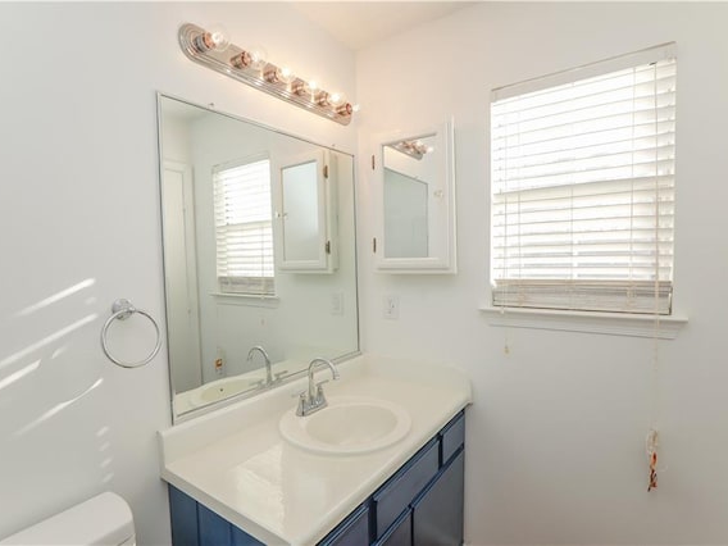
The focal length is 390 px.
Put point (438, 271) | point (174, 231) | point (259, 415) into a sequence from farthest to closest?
point (438, 271) → point (259, 415) → point (174, 231)

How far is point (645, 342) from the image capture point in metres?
1.38

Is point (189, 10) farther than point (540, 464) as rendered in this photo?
No

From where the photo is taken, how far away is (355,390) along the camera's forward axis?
1.79 meters

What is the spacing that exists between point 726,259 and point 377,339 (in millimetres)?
1332

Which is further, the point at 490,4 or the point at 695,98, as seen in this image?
the point at 490,4

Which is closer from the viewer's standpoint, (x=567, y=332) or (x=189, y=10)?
(x=189, y=10)

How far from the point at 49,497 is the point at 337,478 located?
0.71 meters

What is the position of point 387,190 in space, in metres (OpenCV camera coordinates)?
(0.11, -0.38, 1.80)

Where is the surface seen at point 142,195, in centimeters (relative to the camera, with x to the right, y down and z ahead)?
(-65, -23, 111)

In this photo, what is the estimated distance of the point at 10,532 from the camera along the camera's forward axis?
85 centimetres

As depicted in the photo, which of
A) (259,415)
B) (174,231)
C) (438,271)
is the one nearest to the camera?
(174,231)

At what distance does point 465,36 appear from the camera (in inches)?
65.2

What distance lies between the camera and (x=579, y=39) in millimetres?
1439

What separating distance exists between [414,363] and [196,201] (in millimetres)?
1182

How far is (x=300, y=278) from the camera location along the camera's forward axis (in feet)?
5.67

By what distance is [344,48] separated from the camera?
1.89 meters

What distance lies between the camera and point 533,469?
1.62 m

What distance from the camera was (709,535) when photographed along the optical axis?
1333 mm

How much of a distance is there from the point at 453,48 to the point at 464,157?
47 centimetres

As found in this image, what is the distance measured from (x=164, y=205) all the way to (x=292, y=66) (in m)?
0.85

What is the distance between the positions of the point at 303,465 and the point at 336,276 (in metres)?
0.93

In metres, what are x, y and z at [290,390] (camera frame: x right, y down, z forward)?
(-0.30, 0.47, 1.56)
